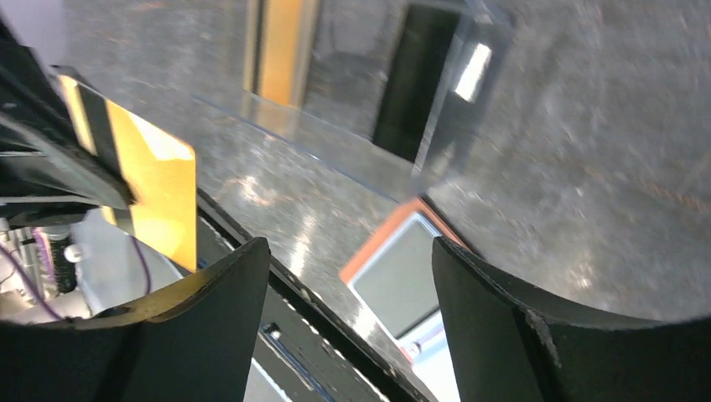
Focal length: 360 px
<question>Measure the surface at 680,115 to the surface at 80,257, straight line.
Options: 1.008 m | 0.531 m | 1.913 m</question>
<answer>1.008 m</answer>
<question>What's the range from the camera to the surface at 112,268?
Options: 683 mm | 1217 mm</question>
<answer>683 mm</answer>
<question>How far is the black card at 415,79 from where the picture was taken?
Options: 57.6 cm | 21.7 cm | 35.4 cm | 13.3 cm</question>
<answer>21.7 cm</answer>
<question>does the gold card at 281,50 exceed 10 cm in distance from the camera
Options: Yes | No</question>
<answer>Yes</answer>
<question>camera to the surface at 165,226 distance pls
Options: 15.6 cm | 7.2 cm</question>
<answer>15.6 cm</answer>
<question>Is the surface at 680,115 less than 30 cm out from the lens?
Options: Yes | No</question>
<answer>Yes</answer>
